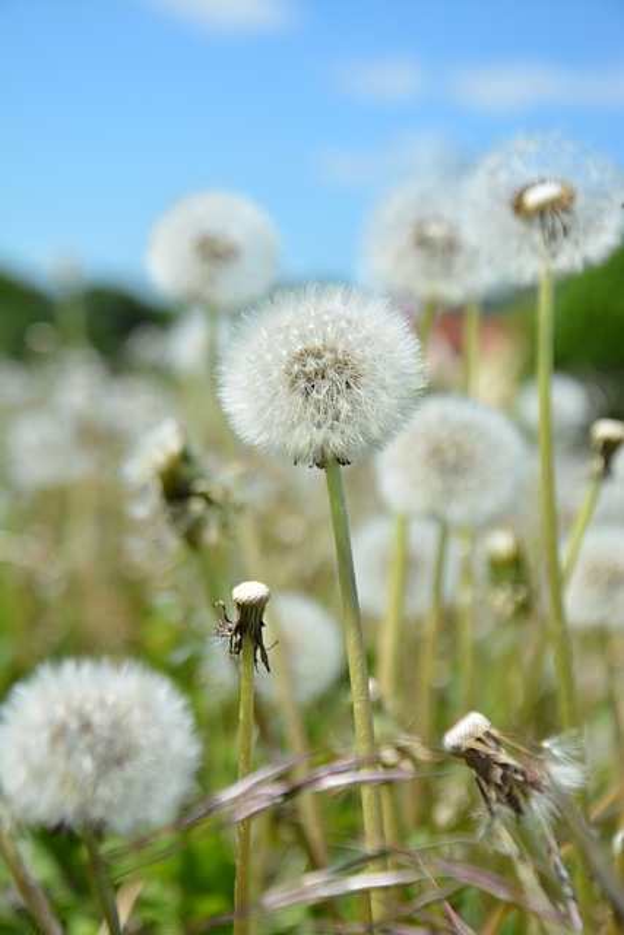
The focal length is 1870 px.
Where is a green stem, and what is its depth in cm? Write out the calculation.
Position in the image: (355, 665)
Edges: (333, 459), (377, 915)
Apparent size = √((377 − 333)² + (915 − 459)²) = 458 px
True size ≈ 9.8 cm
Depth = focal length × true size ÷ apparent size = 1870 × 9.8 ÷ 458 = 40.0 cm
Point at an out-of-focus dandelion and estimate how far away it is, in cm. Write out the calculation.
Position in the image: (522, 799)
Edges: (478, 712), (580, 931)
Apparent size = √((580 − 478)² + (931 − 712)²) = 242 px
True size ≈ 5.1 cm
Depth = focal length × true size ÷ apparent size = 1870 × 5.1 ÷ 242 = 39.4 cm
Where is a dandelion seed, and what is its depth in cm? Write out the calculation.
Position in the image: (320, 374)
Edges: (221, 396), (420, 354)
Apparent size = √((420 − 221)² + (396 − 354)²) = 203 px
True size ≈ 4.7 cm
Depth = focal length × true size ÷ apparent size = 1870 × 4.7 ÷ 203 = 43.3 cm
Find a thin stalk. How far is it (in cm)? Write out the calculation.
Position in the image: (550, 516)
Edges: (545, 266), (563, 726)
Apparent size = √((563 − 545)² + (726 − 266)²) = 460 px
True size ≈ 12.5 cm
Depth = focal length × true size ÷ apparent size = 1870 × 12.5 ÷ 460 = 50.8 cm
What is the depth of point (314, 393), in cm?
42.5
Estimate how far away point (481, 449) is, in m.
0.654
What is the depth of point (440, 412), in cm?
66.3
